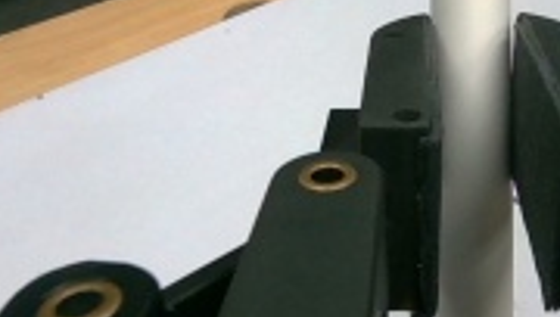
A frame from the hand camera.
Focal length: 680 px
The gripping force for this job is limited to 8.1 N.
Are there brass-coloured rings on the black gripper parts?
Yes, brass-coloured rings are visible on the black gripper parts.

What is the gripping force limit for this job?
8.1 N

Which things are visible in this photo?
Black gripper, pale cylinder, white surface, wood-coloured strip

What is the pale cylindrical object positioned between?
The two black gripper jaws

Please report the distance between the lens and the spot at pixel x=88, y=256. Use metres.
0.286 meters

